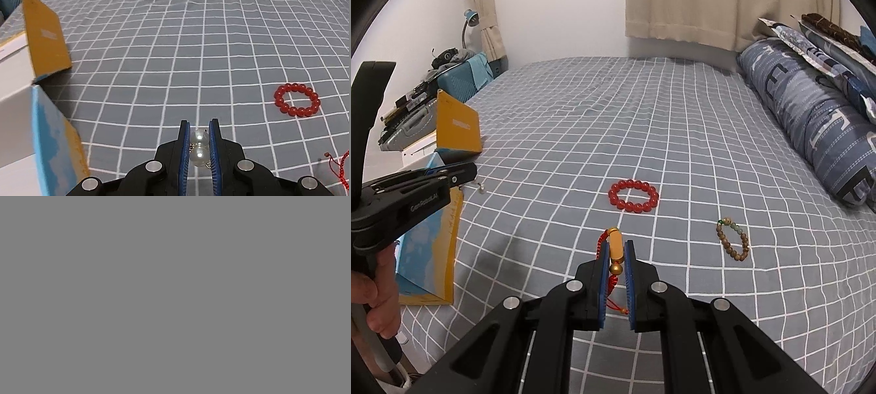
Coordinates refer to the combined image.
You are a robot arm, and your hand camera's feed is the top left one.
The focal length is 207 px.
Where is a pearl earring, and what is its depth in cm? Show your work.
Pixel: (199, 147)
Edge pixels: (199, 167), (201, 129)
Size in pixels = √((201 - 199)² + (167 - 129)²) = 38 px
Physical size ≈ 2.2 cm
Distance from the camera = focal length · physical size / size in pixels = 207 · 2.2 / 38 = 12.0 cm
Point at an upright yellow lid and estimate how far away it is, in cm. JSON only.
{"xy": [44, 40], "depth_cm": 22.9}
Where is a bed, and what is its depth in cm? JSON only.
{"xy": [200, 9], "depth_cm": 51.0}
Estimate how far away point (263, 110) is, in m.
0.29
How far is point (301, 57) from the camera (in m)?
0.38
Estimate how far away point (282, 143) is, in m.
0.25
